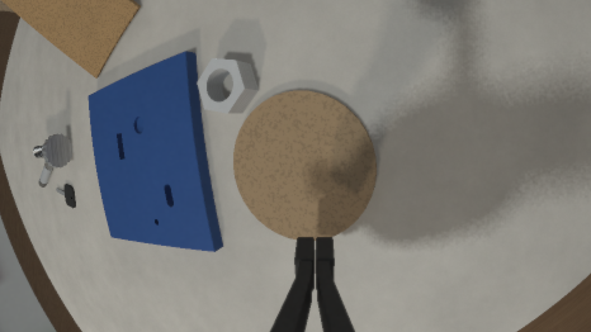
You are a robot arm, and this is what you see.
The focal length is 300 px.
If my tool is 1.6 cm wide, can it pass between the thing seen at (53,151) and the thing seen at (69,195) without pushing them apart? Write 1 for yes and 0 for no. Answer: 1
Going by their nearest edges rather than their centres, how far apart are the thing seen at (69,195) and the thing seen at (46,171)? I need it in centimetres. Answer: 2.2 cm
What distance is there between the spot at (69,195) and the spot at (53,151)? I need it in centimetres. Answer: 6.7 cm
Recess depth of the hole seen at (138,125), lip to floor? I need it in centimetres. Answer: 0.3 cm
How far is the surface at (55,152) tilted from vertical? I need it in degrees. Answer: 0°
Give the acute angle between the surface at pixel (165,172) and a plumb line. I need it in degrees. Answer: 90°
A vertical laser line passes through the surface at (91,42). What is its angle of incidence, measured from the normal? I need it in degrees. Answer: 39°
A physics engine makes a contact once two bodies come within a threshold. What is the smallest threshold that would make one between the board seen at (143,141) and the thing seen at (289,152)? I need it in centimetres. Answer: 2.4 cm
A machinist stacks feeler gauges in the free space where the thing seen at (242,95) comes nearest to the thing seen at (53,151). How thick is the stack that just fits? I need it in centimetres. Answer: 22.6 cm
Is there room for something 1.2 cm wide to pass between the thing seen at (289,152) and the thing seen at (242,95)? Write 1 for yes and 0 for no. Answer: 0
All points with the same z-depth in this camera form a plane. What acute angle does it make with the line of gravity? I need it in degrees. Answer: 66°
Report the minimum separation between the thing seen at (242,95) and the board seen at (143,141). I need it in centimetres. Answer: 1.3 cm
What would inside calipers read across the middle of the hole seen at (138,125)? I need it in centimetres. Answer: 1.4 cm
